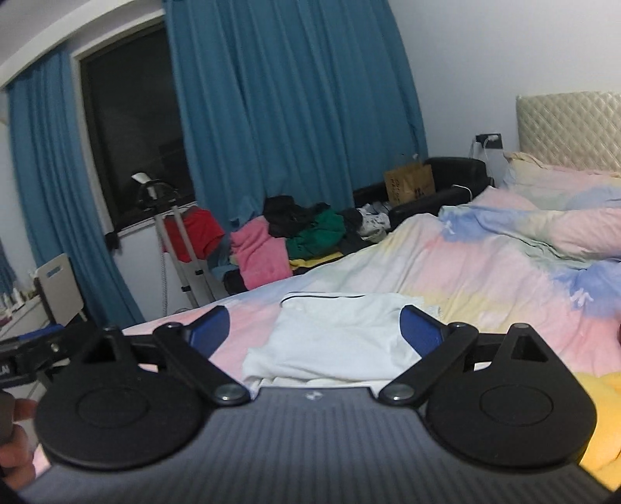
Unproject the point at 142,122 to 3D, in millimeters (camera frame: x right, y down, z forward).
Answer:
(-1187, -831, 1595)

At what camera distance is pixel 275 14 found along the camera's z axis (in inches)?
53.44

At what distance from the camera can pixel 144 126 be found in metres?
1.61

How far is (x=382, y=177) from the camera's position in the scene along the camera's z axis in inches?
68.74

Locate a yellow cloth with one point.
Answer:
(602, 419)

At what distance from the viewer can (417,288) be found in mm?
667

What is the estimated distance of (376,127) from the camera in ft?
5.40

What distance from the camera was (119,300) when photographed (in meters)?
1.68

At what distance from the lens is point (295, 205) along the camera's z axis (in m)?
1.56

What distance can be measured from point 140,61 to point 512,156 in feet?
7.64

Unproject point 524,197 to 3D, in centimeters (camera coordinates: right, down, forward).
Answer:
(77.1, -17.2, 84.9)

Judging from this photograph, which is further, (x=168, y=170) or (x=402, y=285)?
(x=168, y=170)

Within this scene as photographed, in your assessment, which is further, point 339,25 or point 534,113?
point 339,25

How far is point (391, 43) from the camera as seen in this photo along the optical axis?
1486 millimetres

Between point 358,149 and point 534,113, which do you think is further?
point 358,149

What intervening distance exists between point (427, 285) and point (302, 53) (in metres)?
1.51

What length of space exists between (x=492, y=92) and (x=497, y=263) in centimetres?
103.0

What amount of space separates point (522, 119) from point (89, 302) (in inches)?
110.16
